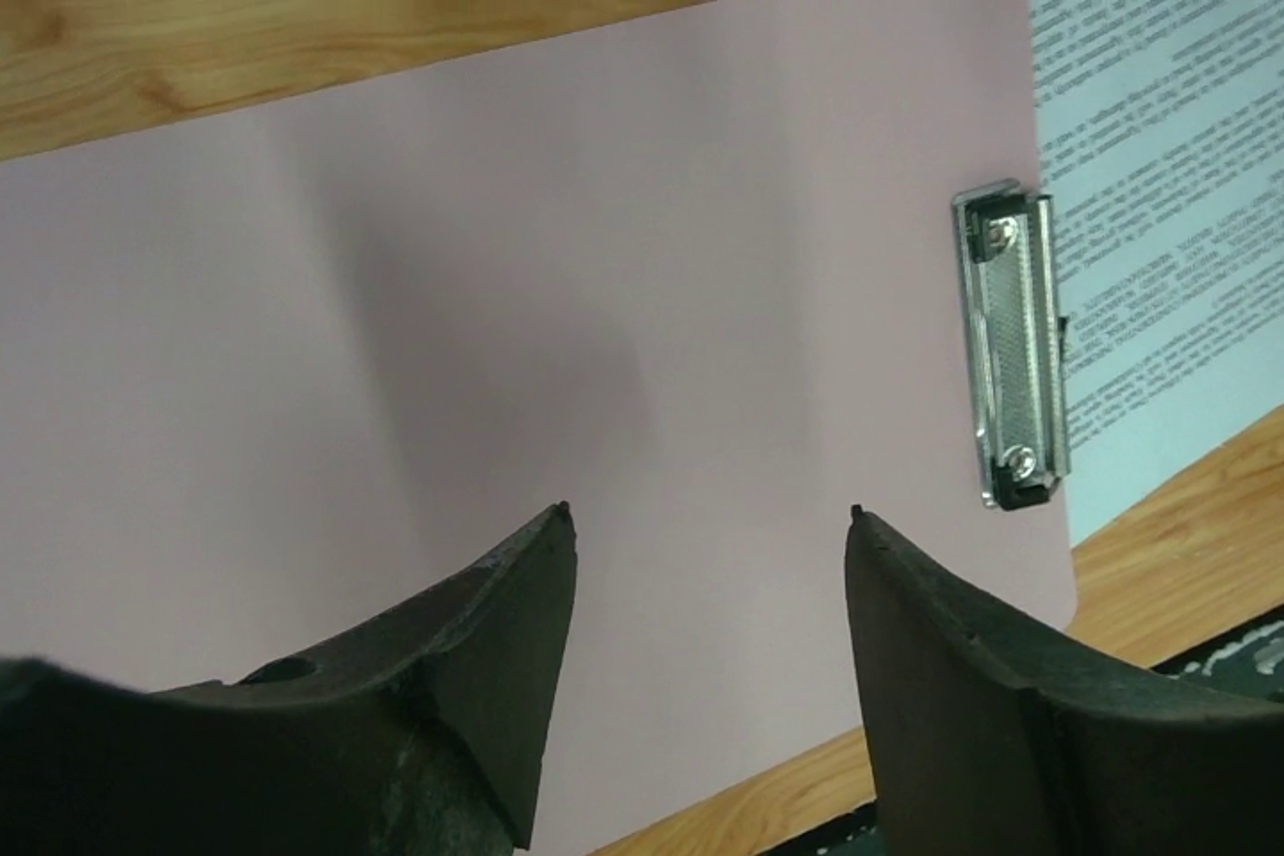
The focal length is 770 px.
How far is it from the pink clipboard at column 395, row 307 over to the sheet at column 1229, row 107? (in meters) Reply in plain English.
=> Roughly 0.249 m in a straight line.
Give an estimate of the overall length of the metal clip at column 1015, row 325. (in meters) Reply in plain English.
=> 0.099 m end to end.
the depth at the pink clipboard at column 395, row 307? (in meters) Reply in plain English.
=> Maybe 0.174 m.
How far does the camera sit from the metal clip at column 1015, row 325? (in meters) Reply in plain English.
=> I'd estimate 0.224 m.
